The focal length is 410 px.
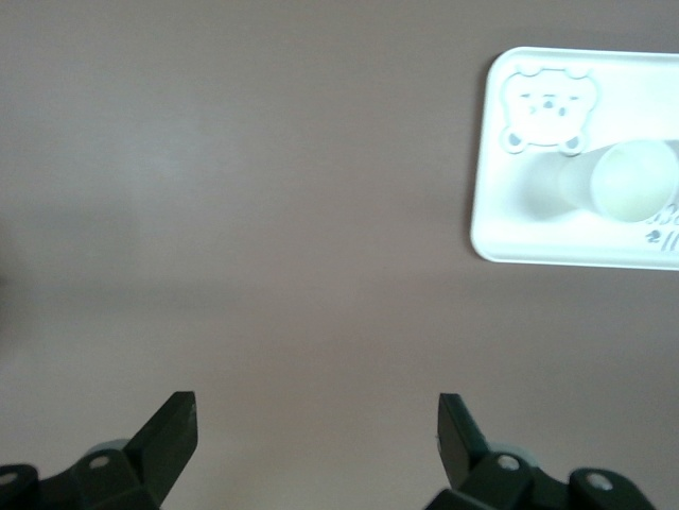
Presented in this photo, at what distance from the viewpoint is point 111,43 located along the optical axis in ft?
1.39

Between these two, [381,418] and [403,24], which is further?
[381,418]

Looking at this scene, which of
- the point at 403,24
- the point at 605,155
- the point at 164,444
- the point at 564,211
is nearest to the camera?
the point at 164,444

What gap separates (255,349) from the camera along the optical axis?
0.49 meters

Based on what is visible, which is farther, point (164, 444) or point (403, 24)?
point (403, 24)

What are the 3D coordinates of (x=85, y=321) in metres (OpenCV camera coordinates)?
(-0.307, 0.074, 0.486)

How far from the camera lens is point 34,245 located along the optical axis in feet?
1.54

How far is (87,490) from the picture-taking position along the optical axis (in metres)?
0.09

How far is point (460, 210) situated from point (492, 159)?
0.06m

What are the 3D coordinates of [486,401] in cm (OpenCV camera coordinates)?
(17.5, 17.2, 49.9)

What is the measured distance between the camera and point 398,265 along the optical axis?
18.40 inches

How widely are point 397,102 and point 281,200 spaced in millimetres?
162

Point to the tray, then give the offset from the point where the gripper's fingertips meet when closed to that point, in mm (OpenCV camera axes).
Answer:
(509, 223), offset (195, -102, 289)

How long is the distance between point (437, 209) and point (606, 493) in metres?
0.38

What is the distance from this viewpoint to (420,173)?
447 mm

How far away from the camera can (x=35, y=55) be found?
42.8 cm

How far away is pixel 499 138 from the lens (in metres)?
0.44

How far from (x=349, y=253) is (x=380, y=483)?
11.90 inches
